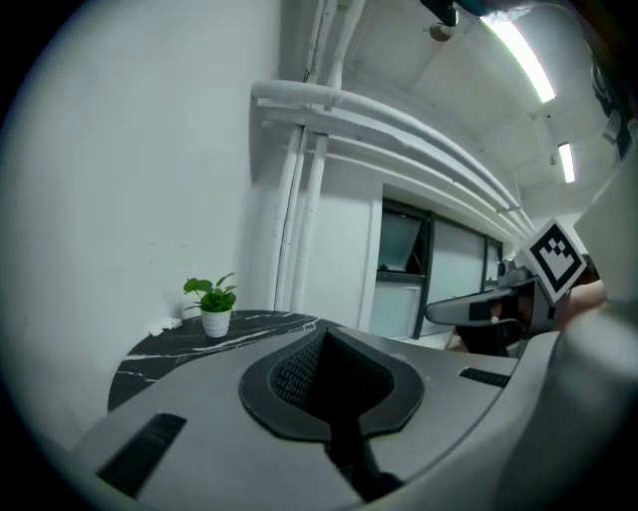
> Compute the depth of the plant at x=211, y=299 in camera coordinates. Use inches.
16 in.
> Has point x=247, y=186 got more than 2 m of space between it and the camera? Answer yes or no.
No.
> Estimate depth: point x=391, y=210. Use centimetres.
153 cm.
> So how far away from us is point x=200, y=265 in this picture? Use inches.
23 in.
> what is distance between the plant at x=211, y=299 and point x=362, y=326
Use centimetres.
118 cm.
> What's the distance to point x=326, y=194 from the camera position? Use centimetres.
115 cm.
